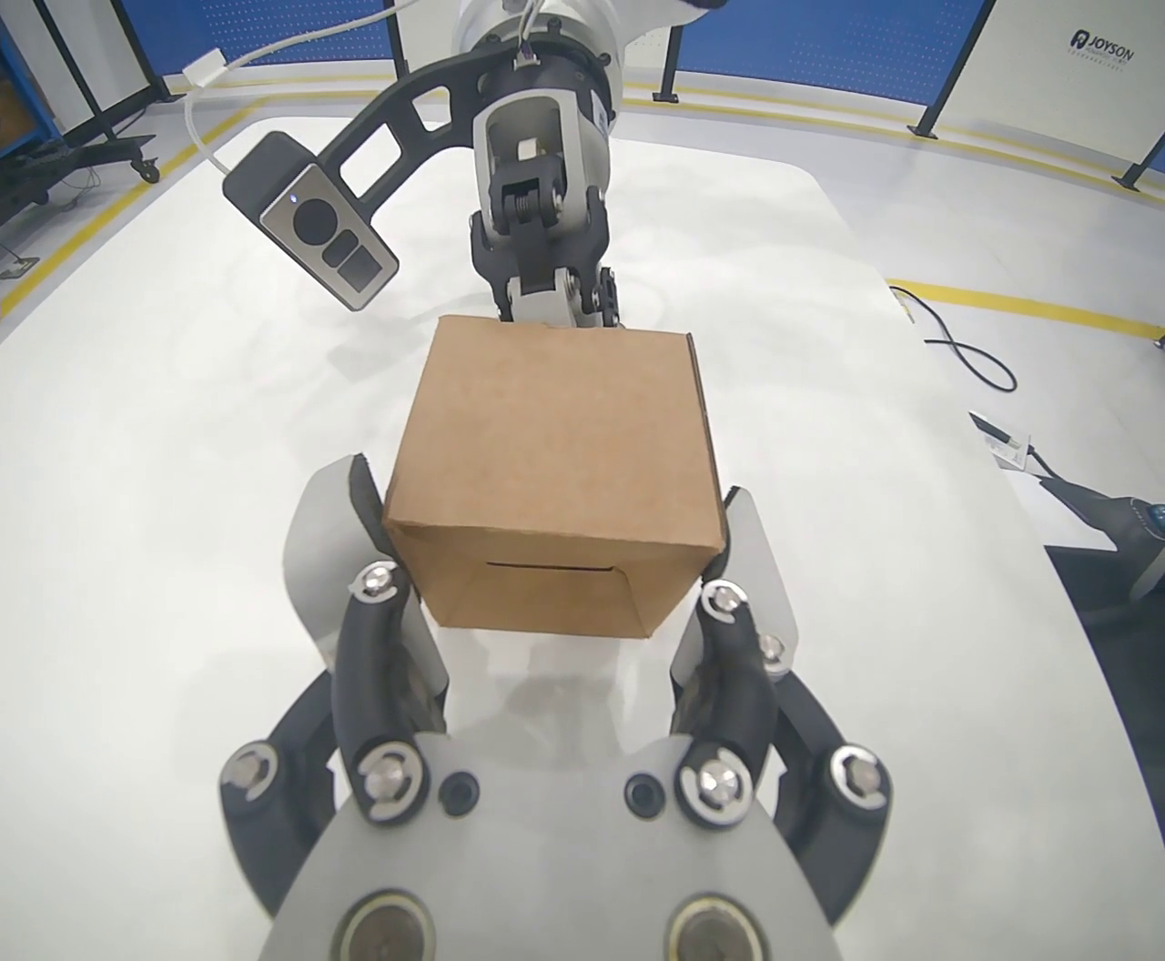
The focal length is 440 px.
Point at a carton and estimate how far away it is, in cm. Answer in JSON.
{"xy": [556, 456], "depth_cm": 10.8}
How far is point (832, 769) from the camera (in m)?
0.067
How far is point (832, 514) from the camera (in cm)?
20.6
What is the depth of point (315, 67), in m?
2.254
